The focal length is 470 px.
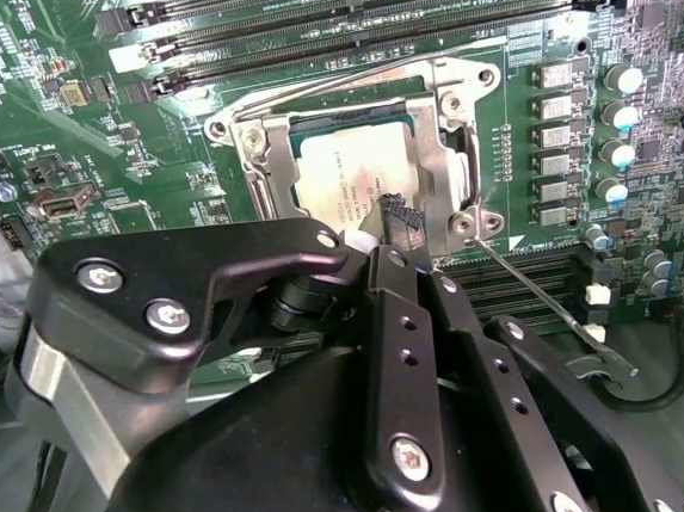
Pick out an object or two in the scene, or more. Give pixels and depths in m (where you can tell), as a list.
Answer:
- cpu cover [438,128]: 0.160 m
- thin wire locking lever [561,312]

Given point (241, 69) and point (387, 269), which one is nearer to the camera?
point (387, 269)

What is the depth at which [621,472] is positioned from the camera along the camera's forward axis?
8.4cm

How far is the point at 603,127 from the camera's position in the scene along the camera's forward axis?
6.49 inches

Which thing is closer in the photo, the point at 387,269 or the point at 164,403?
the point at 164,403

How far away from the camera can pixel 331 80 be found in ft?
0.513

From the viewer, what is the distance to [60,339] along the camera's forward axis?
2.88 inches

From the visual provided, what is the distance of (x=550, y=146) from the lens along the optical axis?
0.529 feet

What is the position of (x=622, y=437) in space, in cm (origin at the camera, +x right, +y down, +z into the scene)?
(5.5, 3.6, 9.1)

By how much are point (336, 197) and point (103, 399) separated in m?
0.115

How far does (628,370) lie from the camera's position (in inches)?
7.53

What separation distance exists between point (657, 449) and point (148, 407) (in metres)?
0.174

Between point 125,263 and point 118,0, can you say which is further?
point 118,0

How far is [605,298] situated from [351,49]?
13.2cm

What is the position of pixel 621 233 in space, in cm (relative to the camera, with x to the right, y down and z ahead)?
(11.2, -0.9, 18.4)

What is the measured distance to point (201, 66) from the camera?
15.4 cm

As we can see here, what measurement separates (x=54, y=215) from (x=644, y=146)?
215mm

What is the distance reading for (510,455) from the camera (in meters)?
0.074
